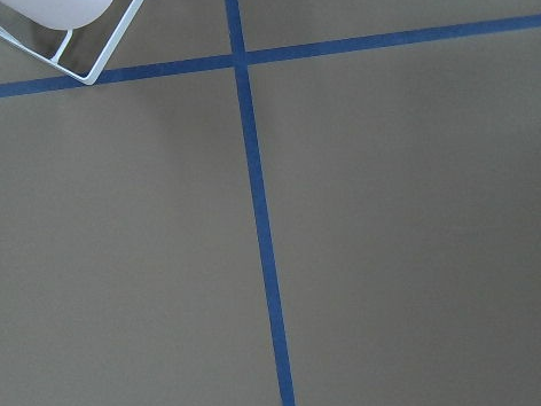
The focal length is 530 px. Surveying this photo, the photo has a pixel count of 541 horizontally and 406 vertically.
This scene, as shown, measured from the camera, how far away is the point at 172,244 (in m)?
0.388

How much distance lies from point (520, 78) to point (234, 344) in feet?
0.958

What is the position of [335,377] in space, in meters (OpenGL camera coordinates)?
(0.047, -0.127, -0.388)

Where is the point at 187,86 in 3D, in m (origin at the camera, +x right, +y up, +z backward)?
(-0.062, 0.086, -0.395)

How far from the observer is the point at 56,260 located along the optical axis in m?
0.383

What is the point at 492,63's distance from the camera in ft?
1.335

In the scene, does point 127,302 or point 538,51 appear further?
point 538,51

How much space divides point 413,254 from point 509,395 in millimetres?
125

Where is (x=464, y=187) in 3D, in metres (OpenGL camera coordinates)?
(0.144, 0.011, -0.401)

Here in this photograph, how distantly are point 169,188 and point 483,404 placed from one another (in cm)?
27.9

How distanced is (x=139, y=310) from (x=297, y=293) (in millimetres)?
116

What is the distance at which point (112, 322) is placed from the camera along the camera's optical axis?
38.2cm

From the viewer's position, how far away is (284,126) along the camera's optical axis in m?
0.397

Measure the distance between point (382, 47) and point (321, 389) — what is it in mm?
257

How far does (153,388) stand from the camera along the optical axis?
381 mm

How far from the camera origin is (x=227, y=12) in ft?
1.310

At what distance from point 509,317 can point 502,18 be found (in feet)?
0.735

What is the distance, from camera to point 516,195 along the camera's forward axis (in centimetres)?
40.2

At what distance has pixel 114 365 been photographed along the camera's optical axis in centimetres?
38.1
